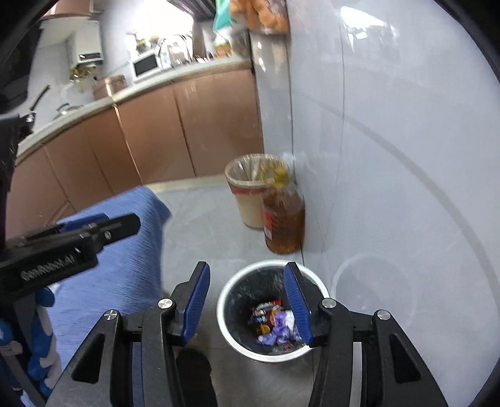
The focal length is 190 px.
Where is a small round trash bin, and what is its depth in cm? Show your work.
Position in the image: (249, 174)
Edges: (239, 210), (261, 153)
Apparent size = √((261 − 239)² + (210 − 153)²) = 61 px
Physical size ≈ 30.1 cm
Depth = focal length × physical size ÷ apparent size = 190 × 30.1 ÷ 61 = 93.8 cm
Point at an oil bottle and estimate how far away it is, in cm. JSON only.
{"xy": [283, 209], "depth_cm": 68.5}
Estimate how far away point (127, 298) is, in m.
0.208
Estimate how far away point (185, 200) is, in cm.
121.5
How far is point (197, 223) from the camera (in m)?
1.026
